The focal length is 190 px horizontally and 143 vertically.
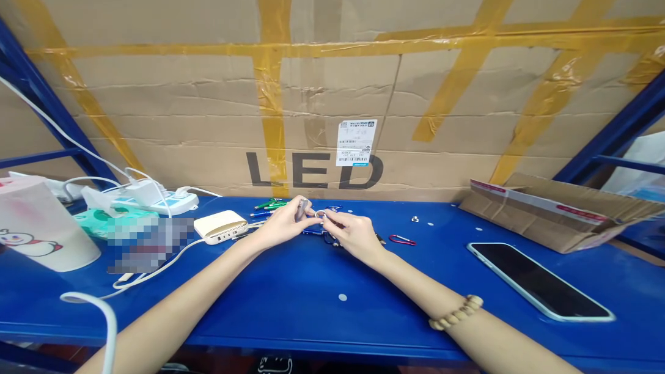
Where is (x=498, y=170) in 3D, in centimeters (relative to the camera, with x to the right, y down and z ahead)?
(38.5, -4.7, 52.9)

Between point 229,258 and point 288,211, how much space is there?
0.11 metres

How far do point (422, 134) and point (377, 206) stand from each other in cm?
22.9

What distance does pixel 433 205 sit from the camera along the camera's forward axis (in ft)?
1.79

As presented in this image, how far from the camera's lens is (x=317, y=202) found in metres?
0.52

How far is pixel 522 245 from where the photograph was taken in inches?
16.04

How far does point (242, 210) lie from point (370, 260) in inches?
17.79

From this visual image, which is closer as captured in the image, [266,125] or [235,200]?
[266,125]

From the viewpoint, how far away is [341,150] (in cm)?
46.0

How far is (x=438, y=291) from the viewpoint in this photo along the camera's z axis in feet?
0.76

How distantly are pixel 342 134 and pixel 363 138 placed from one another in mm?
48

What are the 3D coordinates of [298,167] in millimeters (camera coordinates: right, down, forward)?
(-86, -64, 478)

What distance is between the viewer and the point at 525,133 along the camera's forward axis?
47.4cm

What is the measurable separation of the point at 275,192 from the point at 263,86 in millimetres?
306

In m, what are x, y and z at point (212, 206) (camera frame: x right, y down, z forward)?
(-0.346, 0.075, 0.508)

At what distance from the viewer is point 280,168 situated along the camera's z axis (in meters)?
0.48

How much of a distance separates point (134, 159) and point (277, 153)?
0.36 metres

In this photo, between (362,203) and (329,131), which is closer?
(329,131)

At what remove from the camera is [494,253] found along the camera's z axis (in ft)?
1.43

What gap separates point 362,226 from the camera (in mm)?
280
